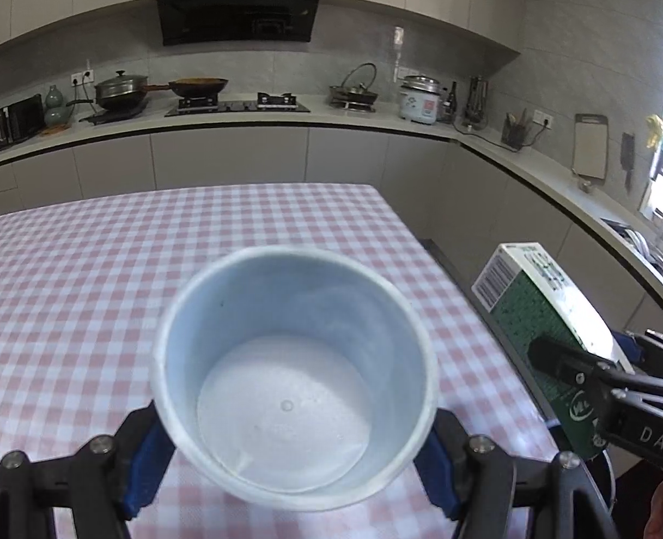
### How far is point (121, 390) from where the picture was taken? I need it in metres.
~0.206 m

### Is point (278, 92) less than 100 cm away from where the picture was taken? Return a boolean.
false

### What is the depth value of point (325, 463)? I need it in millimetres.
~104 mm

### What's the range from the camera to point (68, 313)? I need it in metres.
~0.254 m

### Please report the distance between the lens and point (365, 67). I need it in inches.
~71.8 in

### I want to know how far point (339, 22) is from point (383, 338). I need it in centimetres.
~214.0 cm

